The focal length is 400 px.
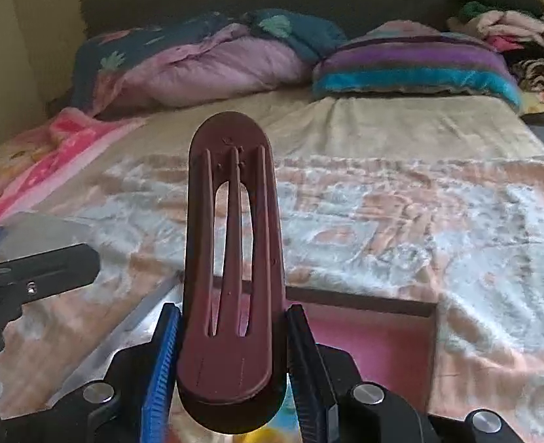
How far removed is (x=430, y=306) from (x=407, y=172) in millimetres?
368

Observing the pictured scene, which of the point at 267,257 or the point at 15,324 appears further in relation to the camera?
the point at 15,324

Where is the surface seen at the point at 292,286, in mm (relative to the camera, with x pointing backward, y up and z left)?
(-413, -67, -22)

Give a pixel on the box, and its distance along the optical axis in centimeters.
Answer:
(374, 345), 36.6 centimeters

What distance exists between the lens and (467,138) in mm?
776

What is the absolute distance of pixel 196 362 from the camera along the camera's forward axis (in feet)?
0.330

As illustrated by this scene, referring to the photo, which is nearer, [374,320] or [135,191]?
[374,320]

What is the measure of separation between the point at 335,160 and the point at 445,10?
4.785ft

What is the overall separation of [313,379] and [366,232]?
0.478m

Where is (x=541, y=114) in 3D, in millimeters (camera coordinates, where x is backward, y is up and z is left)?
(-1212, 387, -1011)

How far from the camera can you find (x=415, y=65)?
3.453ft

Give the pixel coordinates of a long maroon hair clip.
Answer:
(233, 246)

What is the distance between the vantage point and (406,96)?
3.622 feet

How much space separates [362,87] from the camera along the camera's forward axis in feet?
3.659

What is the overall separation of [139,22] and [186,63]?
1049 mm

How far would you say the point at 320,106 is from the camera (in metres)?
1.103

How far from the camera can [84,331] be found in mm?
425

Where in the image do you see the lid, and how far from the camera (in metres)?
(46, 229), 0.207 metres

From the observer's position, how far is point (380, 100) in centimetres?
109.4

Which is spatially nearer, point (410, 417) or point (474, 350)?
point (410, 417)
